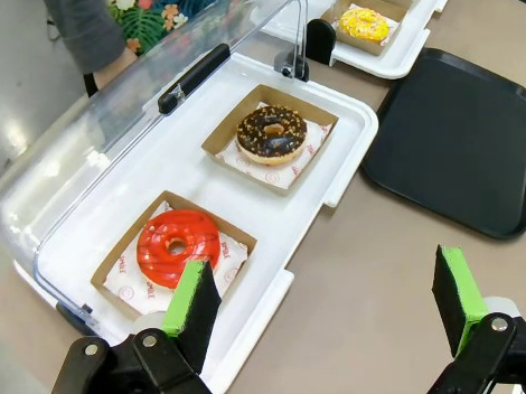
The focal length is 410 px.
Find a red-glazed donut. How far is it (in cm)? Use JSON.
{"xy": [188, 231], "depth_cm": 42.0}
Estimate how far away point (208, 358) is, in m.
0.359
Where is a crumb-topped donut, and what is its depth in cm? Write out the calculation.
Pixel: (273, 132)
Opposite edges: (236, 134), (306, 134)
Apparent size = 306 − 236 = 70 px
Real size ≈ 9.1 cm
Depth = focal length × real size / apparent size = 410 × 9.1 / 70 = 53.3 cm
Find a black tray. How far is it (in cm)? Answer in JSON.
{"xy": [454, 147], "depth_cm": 58.7}
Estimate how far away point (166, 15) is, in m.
0.639
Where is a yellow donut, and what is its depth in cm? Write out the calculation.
Pixel: (365, 24)
Opposite edges: (342, 18), (388, 29)
Apparent size = √((388 − 342)² + (29 − 18)²) = 47 px
Real size ≈ 8.9 cm
Depth = focal length × real size / apparent size = 410 × 8.9 / 47 = 77.6 cm
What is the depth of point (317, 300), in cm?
42.3
